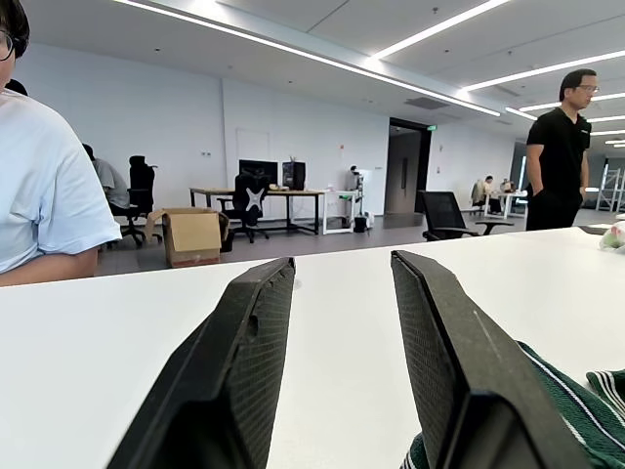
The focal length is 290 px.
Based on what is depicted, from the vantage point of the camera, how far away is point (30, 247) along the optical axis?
2.039ft

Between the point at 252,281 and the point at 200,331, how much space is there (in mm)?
17

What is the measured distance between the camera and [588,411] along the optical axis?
7.73 inches

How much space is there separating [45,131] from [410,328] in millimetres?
848

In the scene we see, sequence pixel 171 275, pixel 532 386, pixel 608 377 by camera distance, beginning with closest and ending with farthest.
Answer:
1. pixel 532 386
2. pixel 608 377
3. pixel 171 275

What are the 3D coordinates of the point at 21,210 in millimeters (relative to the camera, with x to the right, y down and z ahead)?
(-607, -81, 584)

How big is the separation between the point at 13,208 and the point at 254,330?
789 mm

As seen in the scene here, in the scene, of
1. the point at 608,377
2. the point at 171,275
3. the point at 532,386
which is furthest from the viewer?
the point at 171,275

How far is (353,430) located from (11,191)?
0.754 meters

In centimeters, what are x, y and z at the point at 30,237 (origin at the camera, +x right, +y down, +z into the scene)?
(-62.1, -2.8, 61.8)

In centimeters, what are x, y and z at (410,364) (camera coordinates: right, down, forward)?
(2.3, 3.0, 7.9)

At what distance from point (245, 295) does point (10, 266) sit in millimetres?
801

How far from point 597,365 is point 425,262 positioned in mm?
332

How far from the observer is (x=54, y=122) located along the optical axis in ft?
2.071

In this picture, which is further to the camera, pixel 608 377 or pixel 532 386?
pixel 608 377

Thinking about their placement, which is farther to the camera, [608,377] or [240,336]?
[608,377]

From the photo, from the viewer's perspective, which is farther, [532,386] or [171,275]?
[171,275]

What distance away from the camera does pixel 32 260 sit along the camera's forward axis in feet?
2.037

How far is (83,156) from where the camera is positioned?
2.199 feet

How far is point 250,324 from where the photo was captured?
0.064 meters

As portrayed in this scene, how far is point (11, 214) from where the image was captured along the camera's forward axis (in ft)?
1.870

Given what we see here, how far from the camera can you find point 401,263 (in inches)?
3.38

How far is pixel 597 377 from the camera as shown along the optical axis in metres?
0.252
